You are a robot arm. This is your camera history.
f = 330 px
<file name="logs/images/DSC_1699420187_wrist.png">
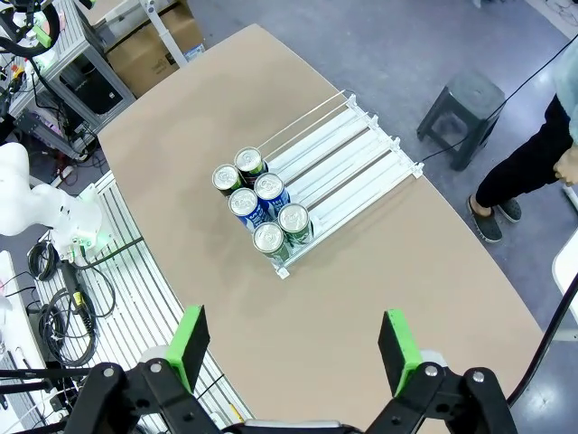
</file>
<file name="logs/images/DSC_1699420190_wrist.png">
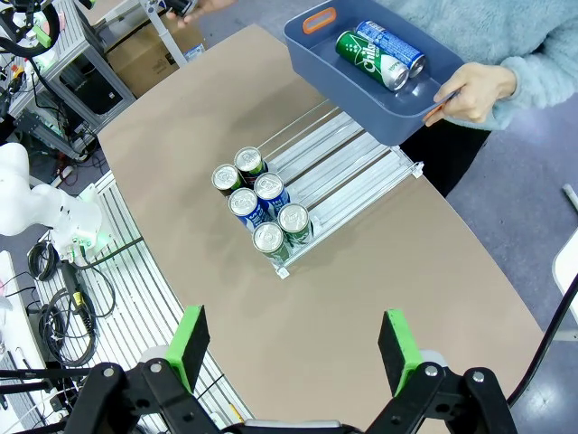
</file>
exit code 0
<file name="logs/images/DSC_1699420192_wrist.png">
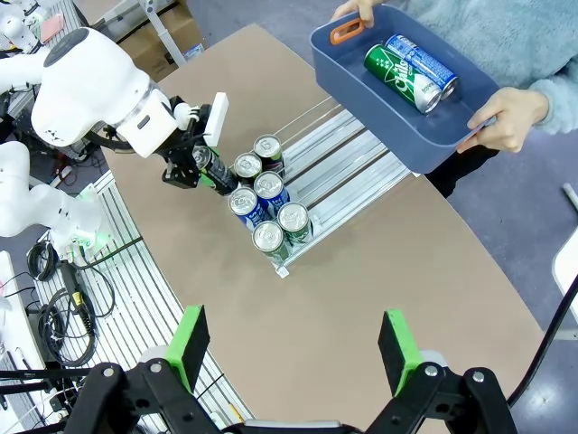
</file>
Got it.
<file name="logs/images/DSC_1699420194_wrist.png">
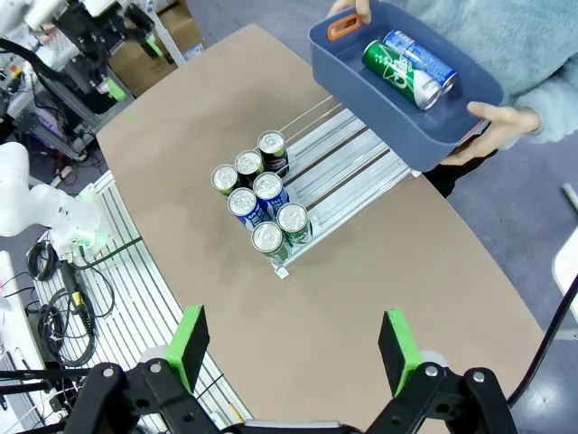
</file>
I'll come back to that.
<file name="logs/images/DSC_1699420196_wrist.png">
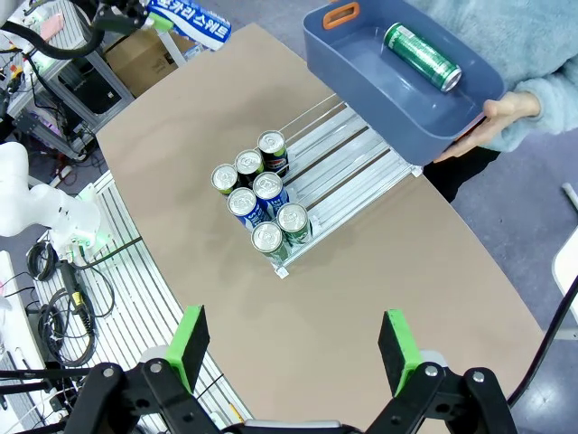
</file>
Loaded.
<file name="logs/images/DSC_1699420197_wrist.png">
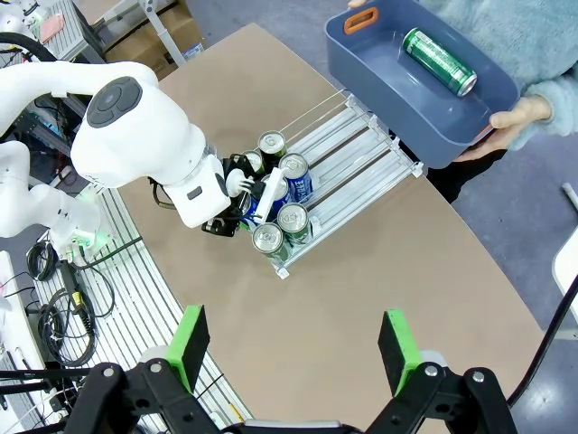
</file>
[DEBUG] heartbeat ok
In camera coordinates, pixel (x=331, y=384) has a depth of 59 centimetres.
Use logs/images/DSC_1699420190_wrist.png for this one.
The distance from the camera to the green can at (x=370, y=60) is 49 centimetres.
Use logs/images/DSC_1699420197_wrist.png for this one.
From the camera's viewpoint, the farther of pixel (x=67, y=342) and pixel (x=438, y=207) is pixel (x=67, y=342).
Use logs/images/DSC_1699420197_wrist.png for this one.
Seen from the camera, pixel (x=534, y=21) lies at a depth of 33 centimetres.
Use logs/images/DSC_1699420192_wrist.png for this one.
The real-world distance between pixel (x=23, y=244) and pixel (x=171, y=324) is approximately 192 centimetres.
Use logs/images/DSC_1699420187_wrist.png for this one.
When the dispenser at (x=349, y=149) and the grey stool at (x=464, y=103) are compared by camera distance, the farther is the grey stool.
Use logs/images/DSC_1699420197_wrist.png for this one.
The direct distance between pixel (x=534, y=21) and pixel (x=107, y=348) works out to 124 centimetres.
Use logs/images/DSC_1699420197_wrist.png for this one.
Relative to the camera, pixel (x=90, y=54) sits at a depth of 137 centimetres.
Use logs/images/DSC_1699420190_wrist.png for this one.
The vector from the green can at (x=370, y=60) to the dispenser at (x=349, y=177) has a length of 27 centimetres.
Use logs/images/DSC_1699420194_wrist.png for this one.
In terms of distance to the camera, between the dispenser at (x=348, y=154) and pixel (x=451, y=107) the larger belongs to the dispenser at (x=348, y=154).
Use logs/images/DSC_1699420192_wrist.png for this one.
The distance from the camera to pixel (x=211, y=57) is 85 centimetres.
